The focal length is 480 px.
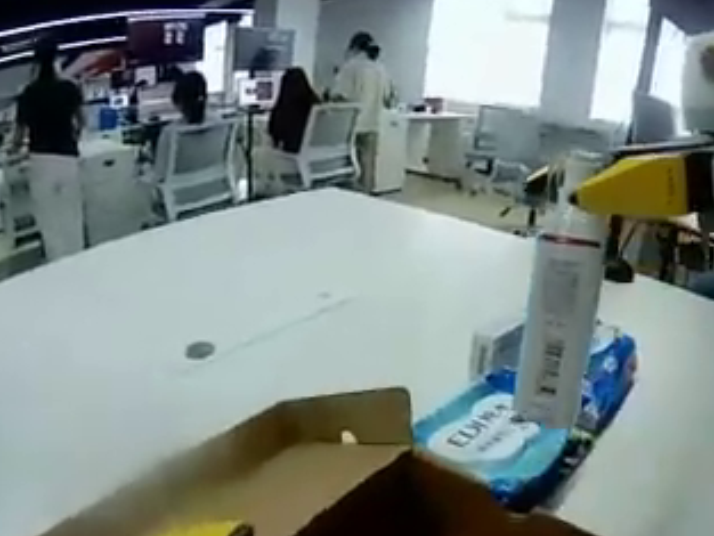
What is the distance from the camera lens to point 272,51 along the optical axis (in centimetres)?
351.0

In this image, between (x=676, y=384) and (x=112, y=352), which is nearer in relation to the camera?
(x=676, y=384)

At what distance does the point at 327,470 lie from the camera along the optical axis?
0.31 meters

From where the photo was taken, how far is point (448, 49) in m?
4.79

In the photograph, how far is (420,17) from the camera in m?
4.96

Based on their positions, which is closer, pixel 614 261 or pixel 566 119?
pixel 614 261

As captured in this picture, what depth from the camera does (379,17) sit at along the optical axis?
5.29 m

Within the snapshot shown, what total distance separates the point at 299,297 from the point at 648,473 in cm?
51.5

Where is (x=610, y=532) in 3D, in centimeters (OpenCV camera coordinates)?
(18.5, 20.6, 29.2)

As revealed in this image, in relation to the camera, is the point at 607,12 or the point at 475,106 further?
the point at 475,106

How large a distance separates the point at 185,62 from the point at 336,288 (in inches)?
113.55

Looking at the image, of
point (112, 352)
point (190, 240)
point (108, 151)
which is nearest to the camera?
point (112, 352)

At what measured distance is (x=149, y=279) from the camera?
2.593 feet

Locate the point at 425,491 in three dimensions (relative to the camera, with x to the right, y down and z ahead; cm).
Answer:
(3.9, 14.5, 28.8)

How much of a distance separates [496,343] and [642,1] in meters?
4.46

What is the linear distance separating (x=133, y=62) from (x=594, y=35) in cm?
385.4

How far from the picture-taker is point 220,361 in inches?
21.86

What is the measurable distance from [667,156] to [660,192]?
1.7cm

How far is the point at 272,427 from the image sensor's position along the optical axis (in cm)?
39.9

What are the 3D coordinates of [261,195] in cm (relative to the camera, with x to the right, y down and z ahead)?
(-73.0, -53.9, 352.5)

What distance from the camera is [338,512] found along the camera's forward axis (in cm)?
25.2

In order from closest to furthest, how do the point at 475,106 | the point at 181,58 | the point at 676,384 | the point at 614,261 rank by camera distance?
the point at 676,384
the point at 614,261
the point at 181,58
the point at 475,106

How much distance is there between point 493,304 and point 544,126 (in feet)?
13.41
